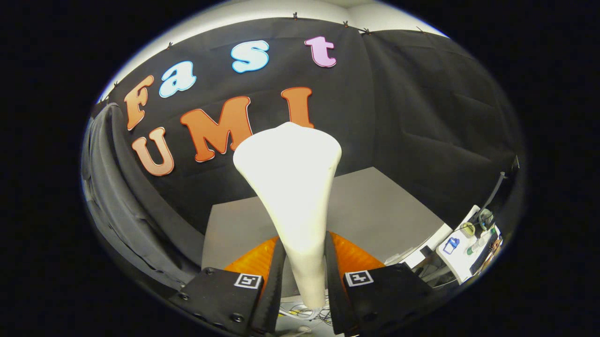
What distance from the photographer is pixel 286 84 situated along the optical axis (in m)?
0.70

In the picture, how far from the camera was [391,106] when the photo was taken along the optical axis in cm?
80.9

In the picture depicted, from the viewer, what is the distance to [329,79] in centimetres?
74.4

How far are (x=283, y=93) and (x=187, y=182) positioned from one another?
0.86m

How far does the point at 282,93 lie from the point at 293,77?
129 mm

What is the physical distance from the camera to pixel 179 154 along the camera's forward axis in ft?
2.22

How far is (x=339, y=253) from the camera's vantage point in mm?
96

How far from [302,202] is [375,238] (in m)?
0.26

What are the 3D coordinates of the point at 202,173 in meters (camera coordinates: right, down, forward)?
(-0.619, -0.009, 0.802)

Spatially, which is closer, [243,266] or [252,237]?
[243,266]

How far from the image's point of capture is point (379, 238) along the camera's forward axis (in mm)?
274

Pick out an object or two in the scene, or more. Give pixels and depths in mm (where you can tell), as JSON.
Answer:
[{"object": "bare grey desk", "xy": [375, 210], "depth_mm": 343}, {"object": "small white stand", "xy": [461, 255]}, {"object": "garment steamer", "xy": [293, 187], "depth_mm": 110}]

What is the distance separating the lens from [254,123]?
0.77m

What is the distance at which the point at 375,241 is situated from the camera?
0.878ft

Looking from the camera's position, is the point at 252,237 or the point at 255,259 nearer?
the point at 255,259

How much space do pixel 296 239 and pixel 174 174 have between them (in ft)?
3.34

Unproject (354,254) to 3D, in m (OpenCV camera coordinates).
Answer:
(0.036, 0.066, 0.092)

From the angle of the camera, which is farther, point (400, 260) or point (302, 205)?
point (400, 260)
